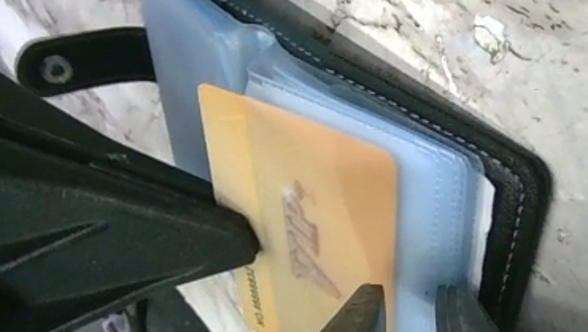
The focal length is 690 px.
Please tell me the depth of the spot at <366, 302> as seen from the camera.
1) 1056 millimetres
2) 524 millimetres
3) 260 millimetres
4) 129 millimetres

4)

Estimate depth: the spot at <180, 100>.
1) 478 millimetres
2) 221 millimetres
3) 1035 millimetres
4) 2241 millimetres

2)

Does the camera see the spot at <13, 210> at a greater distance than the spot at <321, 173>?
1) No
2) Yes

2)

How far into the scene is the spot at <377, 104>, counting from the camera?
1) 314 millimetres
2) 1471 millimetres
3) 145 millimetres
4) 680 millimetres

3)

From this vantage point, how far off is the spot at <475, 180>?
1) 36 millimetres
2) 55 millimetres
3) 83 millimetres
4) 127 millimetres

4)

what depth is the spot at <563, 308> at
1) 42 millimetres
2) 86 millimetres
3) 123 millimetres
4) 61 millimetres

3)

